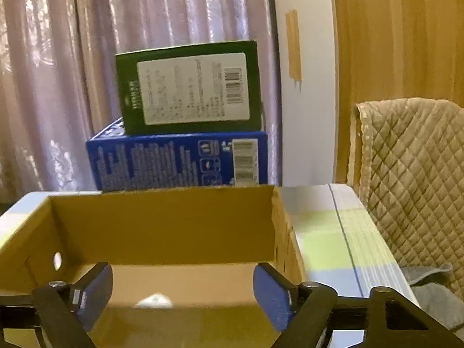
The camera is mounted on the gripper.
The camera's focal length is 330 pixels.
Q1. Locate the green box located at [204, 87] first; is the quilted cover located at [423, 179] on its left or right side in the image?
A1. right

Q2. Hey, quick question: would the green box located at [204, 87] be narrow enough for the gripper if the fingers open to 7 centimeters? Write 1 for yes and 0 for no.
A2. 0

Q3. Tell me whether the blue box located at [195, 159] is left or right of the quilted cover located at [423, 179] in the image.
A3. left

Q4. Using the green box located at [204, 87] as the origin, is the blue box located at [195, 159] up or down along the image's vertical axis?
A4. down

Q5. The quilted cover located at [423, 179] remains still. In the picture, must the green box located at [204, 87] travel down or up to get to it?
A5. down

